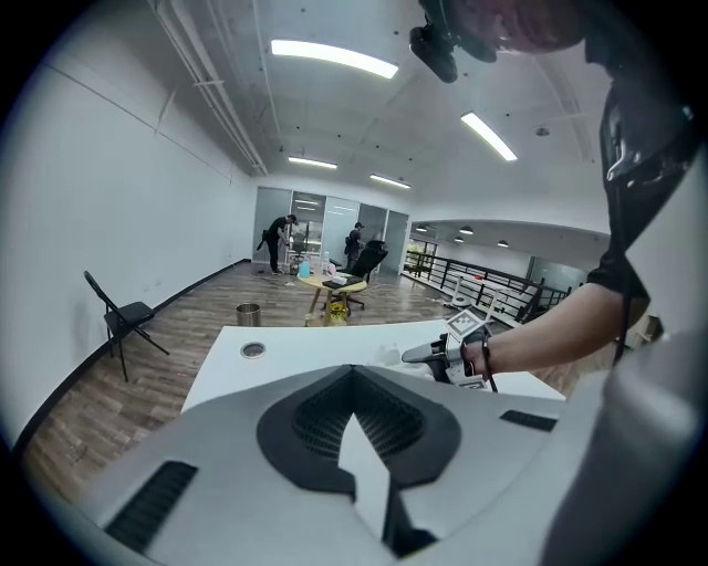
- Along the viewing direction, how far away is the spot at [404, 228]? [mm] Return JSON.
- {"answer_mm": 5792}
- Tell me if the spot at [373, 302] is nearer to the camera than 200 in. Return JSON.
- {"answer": true}
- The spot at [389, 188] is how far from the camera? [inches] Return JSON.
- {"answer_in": 205.3}
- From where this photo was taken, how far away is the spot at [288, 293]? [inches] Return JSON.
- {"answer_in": 110.5}
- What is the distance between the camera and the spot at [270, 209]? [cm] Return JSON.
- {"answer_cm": 462.8}
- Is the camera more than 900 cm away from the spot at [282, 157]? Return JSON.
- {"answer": false}
